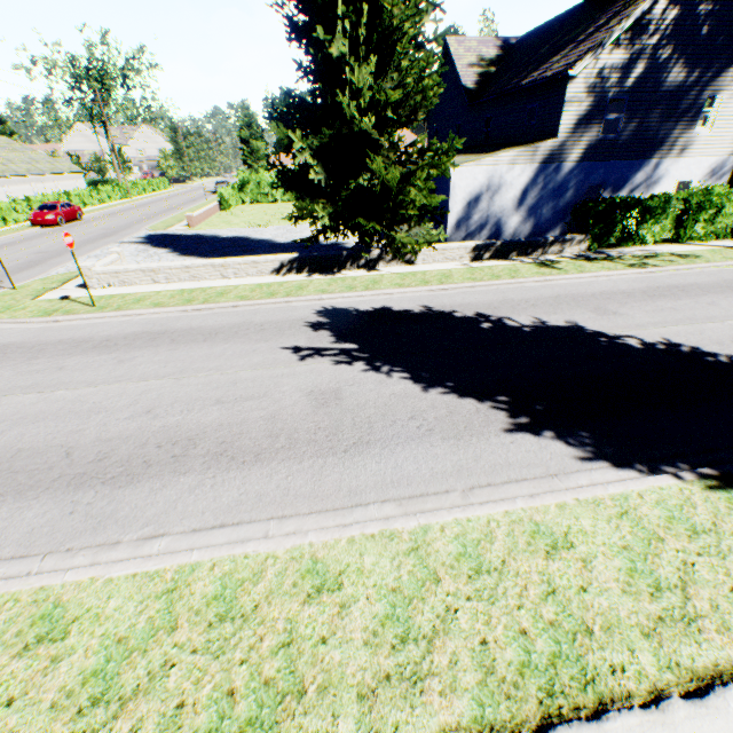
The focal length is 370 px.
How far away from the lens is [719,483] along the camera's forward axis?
4891 mm

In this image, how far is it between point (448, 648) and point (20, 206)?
43781 mm

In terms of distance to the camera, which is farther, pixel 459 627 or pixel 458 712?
pixel 459 627

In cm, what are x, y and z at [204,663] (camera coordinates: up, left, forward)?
(-269, 147, 332)

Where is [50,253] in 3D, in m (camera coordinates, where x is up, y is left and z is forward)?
(6.14, 17.18, 19.95)

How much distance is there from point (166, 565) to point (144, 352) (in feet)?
21.3

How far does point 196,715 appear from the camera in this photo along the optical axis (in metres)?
3.01

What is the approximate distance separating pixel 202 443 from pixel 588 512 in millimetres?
5715

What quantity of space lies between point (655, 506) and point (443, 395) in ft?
11.4

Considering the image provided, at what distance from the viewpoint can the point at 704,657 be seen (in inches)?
127

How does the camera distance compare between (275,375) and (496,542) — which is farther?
(275,375)

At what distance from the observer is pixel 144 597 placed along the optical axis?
384 cm

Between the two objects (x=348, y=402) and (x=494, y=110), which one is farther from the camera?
(x=494, y=110)

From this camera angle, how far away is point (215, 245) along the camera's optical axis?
808 inches

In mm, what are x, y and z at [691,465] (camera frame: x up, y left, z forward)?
(-1444, -4734, 5344)

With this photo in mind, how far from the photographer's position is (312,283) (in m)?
13.4

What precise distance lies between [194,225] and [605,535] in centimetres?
2906

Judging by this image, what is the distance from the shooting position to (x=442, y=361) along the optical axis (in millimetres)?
8227

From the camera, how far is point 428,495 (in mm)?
5023

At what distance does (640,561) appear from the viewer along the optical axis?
4.00 meters

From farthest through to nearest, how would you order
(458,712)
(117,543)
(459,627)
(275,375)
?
(275,375)
(117,543)
(459,627)
(458,712)

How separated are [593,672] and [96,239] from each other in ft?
97.3

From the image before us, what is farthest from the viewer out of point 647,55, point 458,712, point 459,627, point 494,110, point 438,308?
point 494,110
